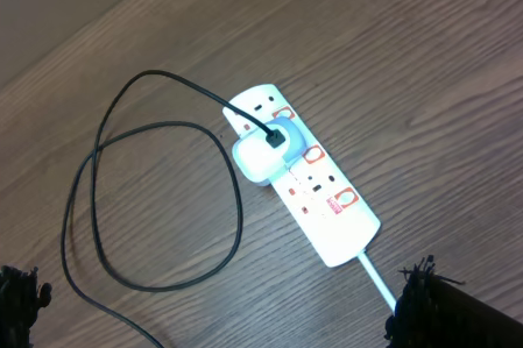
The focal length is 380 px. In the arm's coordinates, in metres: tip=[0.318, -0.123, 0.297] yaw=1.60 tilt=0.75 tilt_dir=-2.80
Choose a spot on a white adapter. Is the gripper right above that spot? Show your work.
White adapter: at (292, 165)
Spot straight below the gripper: (305, 269)
Gap right in the picture ≈ -0.006 m
Gap up in the picture ≈ 0.101 m
Picture right, in the arm's axes = (cos(yaw), sin(yaw)) = (cos(1.60), sin(1.60)) = (-0.029, 1.000)
Picture up, in the arm's axes = (-sin(yaw), cos(yaw)) = (-1.000, -0.029)
Move = gap right · picture right + gap up · picture up = -0.006 · (-0.029, 1.000) + 0.101 · (-1.000, -0.029) = (-0.101, -0.009) m
New position = tip + move = (0.318, -0.123) + (-0.101, -0.009) = (0.217, -0.132) m
Distance to move = √((-0.101)² + (-0.009)²) = 0.101 m
Lined up (within 0.02 m)? 0.101 ≥ 0.02, so no
